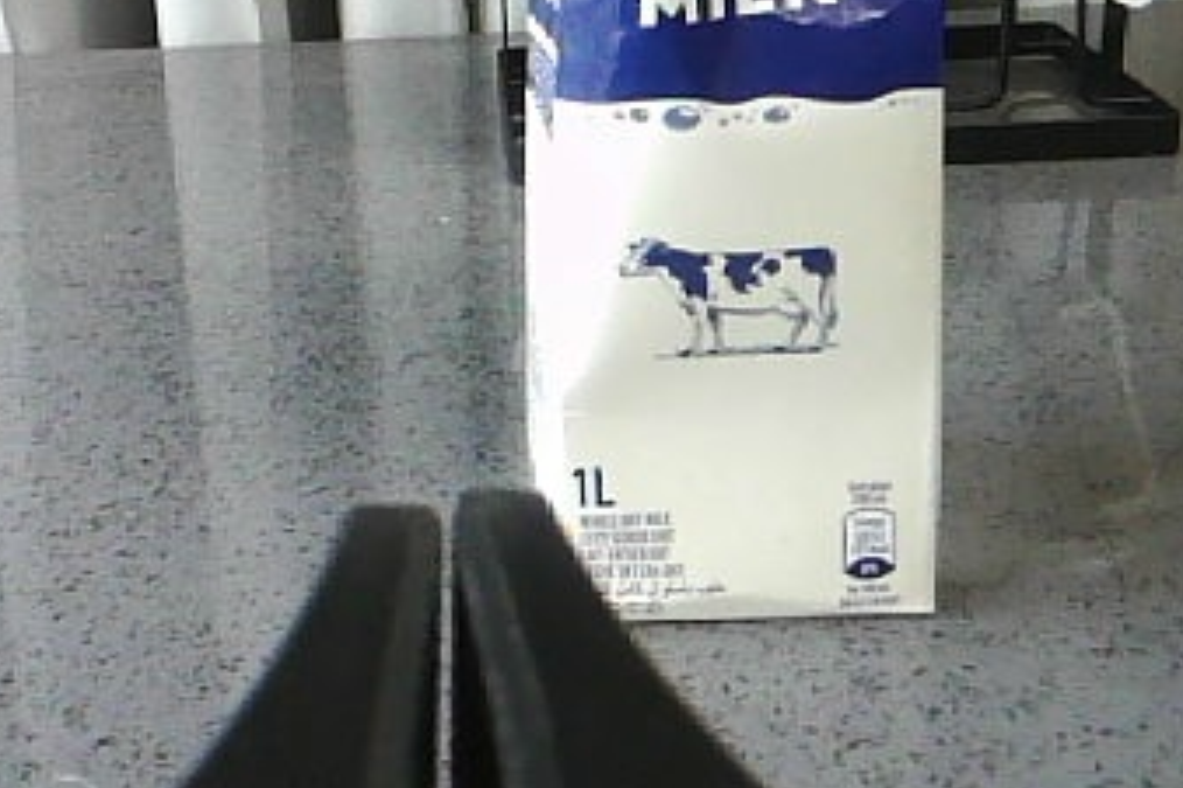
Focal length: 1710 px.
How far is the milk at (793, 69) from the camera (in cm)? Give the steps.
Real span: about 7.1 cm
Edges: (531, 79), (940, 64)
Span in the image = sqrt((940 - 531)^2 + (79 - 64)^2) = 409 px
Distance from the camera = focal length * real span / span in the image = 1710 * 7.1 / 409 = 29.7 cm
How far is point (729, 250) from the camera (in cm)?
30.0
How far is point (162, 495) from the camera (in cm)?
39.3
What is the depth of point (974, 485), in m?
0.380
